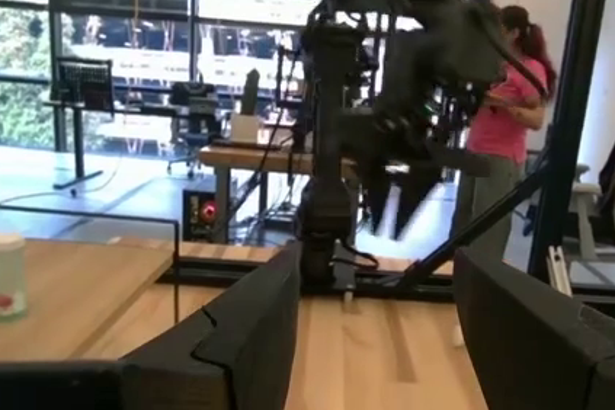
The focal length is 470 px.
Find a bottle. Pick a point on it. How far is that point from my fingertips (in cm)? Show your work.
Where the fingertips would meet: pixel (375, 270), depth ≈ 11.0 cm
Bottle: pixel (2, 246), depth ≈ 32.8 cm
Forward = object depth - fingertip depth = 32.8 - 11.0 = 21.8 cm
Right of the fingertips ≈ -24.2 cm
Down from the fingertips ≈ 2.2 cm
Distance = sqrt(forward^2 + right^2 + down^2) = sqrt(21.8^2 + (-24.2)^2 + 2.2^2) = 32.6 cm
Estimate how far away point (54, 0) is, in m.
3.86
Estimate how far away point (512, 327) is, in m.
0.08
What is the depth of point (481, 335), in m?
0.09
